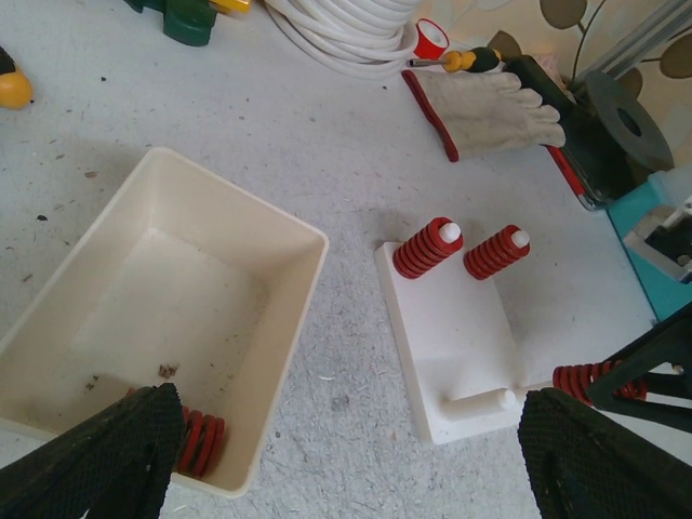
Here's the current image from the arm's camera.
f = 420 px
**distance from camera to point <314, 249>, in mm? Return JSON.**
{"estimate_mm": 254}

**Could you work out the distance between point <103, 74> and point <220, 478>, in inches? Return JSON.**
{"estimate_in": 11.5}

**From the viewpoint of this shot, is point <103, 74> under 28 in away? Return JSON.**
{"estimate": true}

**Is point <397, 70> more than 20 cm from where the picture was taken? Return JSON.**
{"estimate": true}

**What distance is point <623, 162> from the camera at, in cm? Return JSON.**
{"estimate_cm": 65.9}

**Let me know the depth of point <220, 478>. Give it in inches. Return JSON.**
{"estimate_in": 7.8}

